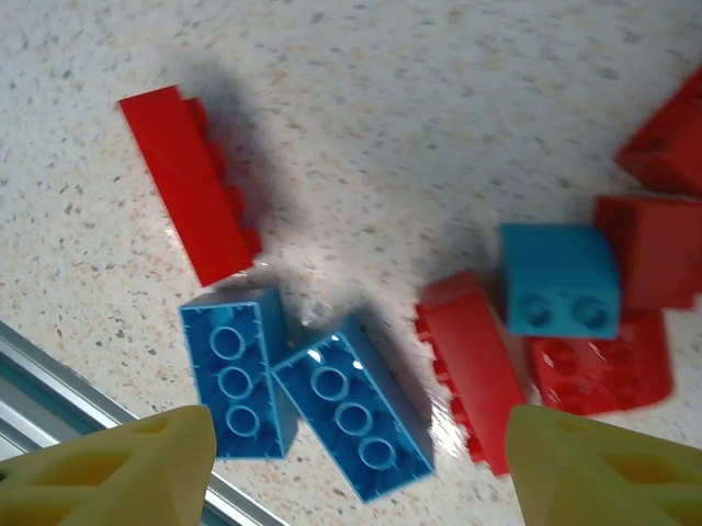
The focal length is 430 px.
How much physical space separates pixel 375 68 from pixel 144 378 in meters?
0.164

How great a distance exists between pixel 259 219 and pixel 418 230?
6.2 centimetres

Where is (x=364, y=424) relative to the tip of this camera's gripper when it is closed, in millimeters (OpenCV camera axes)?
(3, 23, 64)

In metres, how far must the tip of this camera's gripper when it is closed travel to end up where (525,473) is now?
0.035

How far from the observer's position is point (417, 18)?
14.5cm

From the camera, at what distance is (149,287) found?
183 millimetres

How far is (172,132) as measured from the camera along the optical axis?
0.452 ft

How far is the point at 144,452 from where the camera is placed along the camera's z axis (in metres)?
0.069

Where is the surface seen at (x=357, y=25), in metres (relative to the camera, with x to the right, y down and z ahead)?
(0.002, -0.084, 0.148)

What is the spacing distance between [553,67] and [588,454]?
125 mm

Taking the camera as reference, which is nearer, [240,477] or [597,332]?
[597,332]

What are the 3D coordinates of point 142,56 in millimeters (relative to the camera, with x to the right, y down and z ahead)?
(-81, -81, 163)

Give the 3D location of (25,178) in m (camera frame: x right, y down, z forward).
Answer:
(-0.140, -0.038, 0.182)

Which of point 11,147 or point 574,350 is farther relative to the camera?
point 11,147

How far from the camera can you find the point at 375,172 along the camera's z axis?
158 millimetres

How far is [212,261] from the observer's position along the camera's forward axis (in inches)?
5.61

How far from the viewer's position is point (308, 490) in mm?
192

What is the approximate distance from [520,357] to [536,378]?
0.045 ft

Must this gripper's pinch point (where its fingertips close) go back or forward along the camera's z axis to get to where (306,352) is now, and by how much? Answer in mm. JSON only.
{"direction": "forward", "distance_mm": 58}

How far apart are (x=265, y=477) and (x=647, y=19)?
0.745ft

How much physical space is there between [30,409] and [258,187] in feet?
0.543

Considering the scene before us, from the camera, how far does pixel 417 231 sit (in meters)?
0.160

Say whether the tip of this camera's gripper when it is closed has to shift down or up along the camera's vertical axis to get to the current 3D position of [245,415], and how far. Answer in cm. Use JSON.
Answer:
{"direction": "down", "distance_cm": 2.4}

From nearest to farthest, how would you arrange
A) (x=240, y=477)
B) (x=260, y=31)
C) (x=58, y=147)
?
(x=260, y=31)
(x=58, y=147)
(x=240, y=477)

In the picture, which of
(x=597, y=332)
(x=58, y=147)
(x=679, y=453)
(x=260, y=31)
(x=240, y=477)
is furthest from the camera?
(x=240, y=477)

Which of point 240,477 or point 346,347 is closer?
point 346,347

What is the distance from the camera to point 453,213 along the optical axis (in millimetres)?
157
